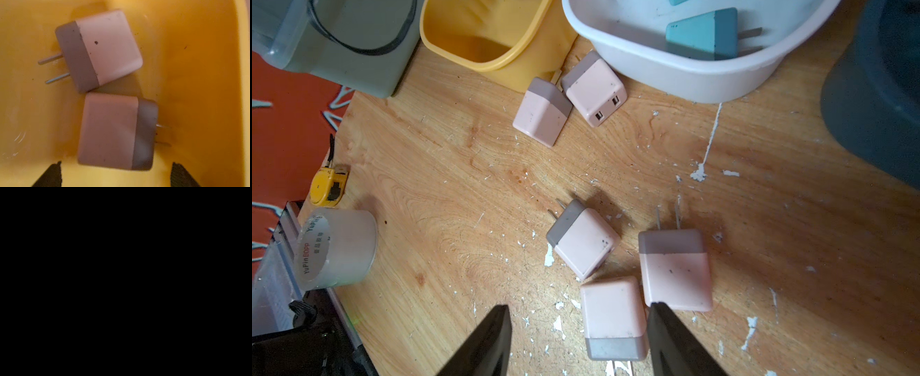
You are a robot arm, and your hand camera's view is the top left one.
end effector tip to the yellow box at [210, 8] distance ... 0.098 m.
